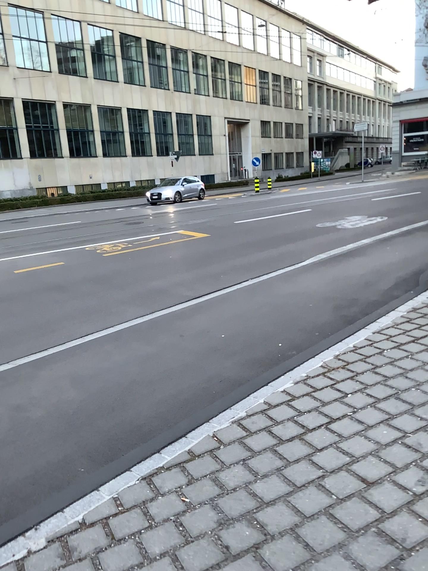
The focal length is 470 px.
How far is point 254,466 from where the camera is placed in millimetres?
2592

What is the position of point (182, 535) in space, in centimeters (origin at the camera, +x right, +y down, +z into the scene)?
(-14, 116, 215)

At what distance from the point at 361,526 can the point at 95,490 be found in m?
1.36

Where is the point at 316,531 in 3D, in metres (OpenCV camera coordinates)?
(0.45, 1.10, 2.07)

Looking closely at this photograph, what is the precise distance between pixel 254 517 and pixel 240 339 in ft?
7.97

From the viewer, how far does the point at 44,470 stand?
109 inches

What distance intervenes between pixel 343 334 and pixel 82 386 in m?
2.38

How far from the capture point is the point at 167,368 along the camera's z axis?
13.4 feet

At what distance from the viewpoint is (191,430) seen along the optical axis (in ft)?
10.00

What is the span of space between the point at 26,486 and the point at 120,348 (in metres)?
2.13

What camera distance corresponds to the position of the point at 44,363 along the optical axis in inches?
180

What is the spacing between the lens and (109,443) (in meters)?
2.97

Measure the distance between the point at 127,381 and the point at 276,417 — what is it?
4.55 ft

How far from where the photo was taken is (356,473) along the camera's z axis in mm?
2406

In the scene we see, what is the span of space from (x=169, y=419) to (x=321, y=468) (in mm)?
1129

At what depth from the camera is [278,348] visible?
4270 mm

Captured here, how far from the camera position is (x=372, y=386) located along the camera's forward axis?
10.9ft

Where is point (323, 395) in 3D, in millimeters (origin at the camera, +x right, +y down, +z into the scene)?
(770, 807, 3305)
